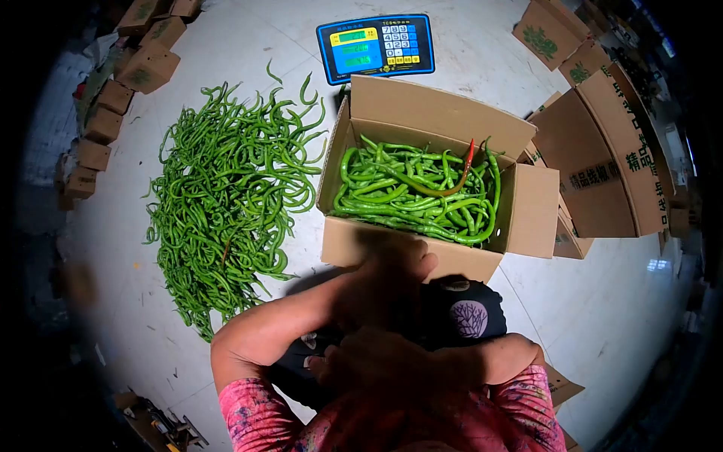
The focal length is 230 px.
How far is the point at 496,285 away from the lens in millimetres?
765

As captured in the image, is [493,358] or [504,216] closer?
[493,358]

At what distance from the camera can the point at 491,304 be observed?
28.2 cm

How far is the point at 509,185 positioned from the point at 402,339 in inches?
15.57

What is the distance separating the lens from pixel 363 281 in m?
0.285

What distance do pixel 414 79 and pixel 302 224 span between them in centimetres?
69.9

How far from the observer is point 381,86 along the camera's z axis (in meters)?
0.331

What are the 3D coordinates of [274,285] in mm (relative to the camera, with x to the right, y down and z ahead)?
(-317, 192, 726)

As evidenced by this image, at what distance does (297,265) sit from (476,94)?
93.4 cm

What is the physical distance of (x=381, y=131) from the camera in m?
0.441

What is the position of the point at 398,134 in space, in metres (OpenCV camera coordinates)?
(0.061, -0.190, 0.439)

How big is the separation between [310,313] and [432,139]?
1.233 ft

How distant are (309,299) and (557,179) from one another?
485mm

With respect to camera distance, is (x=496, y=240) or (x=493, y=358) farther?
(x=496, y=240)

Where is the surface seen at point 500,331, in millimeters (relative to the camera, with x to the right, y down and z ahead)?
(189, 148, 270)

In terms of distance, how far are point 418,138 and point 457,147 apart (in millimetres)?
81

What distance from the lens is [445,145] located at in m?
0.435

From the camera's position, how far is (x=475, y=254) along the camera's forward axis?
40.2cm

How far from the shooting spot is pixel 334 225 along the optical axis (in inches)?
15.73

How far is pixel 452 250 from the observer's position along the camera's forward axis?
403 millimetres
